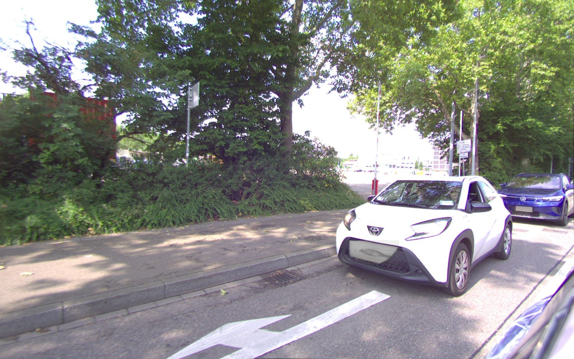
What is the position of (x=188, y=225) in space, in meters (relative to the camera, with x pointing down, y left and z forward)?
(1.10, 2.22, 6.94)

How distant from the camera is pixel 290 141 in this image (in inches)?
434

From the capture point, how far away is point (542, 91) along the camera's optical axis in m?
22.5

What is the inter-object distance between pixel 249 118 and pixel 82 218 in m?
5.71

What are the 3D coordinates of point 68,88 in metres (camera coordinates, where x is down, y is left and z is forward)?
(-2.09, 5.34, 7.37)

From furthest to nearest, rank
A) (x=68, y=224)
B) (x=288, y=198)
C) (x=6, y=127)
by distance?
(x=288, y=198) > (x=6, y=127) > (x=68, y=224)

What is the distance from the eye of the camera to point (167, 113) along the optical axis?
24.7ft

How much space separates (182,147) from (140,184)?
141cm

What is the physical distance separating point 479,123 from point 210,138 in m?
22.3

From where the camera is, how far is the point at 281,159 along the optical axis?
10060 mm

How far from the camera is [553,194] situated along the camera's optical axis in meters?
8.88

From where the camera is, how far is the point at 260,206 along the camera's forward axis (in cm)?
869

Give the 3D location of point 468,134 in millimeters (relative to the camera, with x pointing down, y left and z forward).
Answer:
(-3093, -14448, 23110)

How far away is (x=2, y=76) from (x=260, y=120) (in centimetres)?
587

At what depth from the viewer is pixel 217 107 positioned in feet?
29.5

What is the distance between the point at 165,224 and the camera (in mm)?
6653

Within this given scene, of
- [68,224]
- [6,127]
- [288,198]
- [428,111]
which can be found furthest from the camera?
[428,111]

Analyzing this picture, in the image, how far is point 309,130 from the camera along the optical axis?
446 inches

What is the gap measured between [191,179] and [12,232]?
3.36 metres

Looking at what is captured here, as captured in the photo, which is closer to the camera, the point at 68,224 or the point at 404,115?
the point at 68,224

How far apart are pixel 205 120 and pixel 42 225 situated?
5697 mm

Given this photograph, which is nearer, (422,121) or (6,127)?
(6,127)
